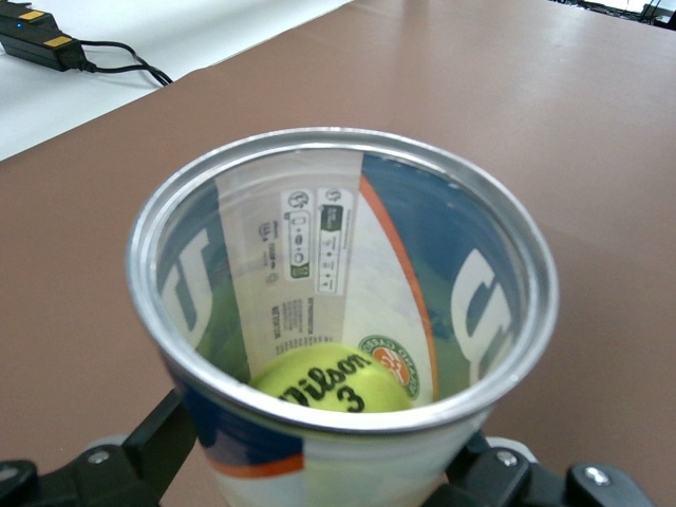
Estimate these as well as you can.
[request] Out of the point at (285, 475) and the point at (476, 268), which one is the farther away?
[reply] the point at (476, 268)
